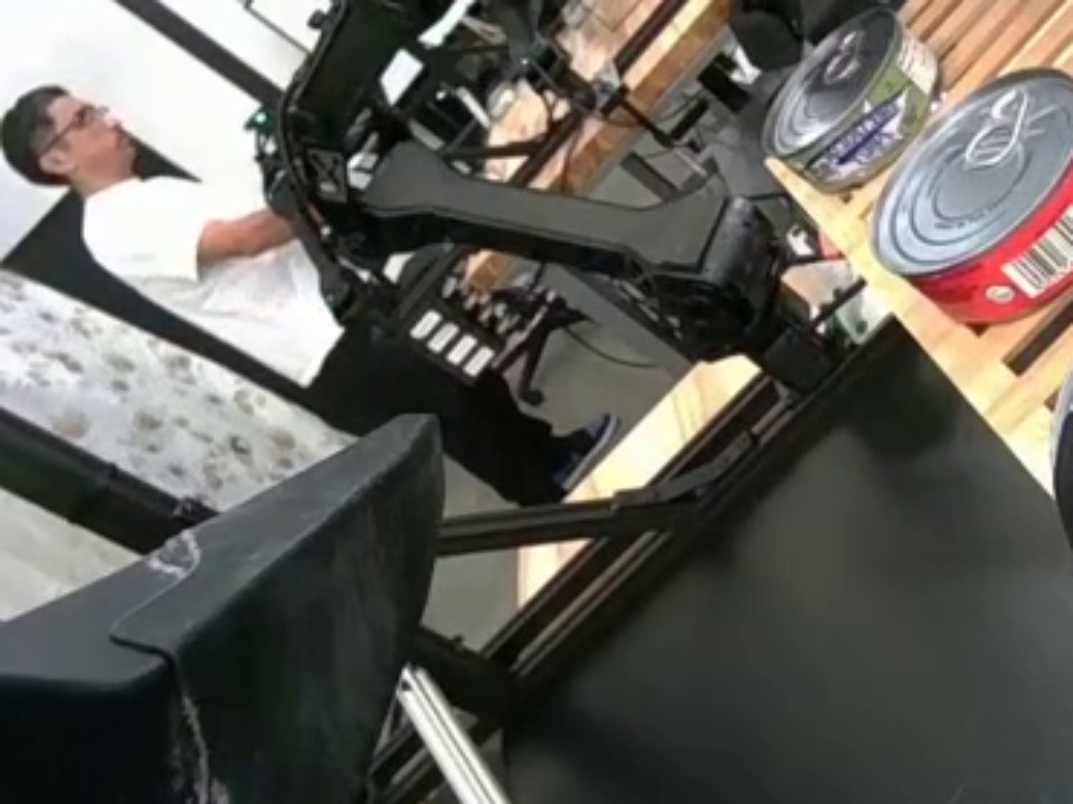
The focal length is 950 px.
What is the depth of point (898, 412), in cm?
59.9
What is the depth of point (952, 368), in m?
0.32
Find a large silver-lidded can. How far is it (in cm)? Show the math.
Position in the image: (851, 108)
Edges: (791, 167), (918, 40)
Span in the image = √((918 − 791)² + (167 − 40)²) = 180 px
True span ≈ 8.0 cm
Depth = focal length × true span / span in the image = 950 × 8.0 / 180 = 42.2 cm
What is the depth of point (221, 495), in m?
3.20
